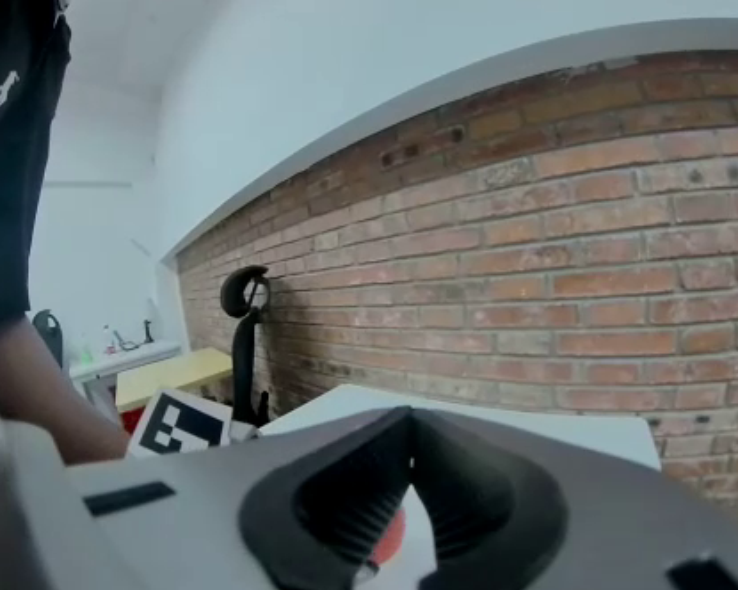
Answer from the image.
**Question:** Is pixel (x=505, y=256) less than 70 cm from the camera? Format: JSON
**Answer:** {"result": true}

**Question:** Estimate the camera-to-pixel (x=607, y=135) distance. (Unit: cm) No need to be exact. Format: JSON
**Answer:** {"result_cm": 30}

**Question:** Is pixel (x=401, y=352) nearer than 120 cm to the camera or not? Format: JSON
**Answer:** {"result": true}

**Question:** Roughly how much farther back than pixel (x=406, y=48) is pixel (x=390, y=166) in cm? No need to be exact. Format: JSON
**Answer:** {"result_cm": 22}

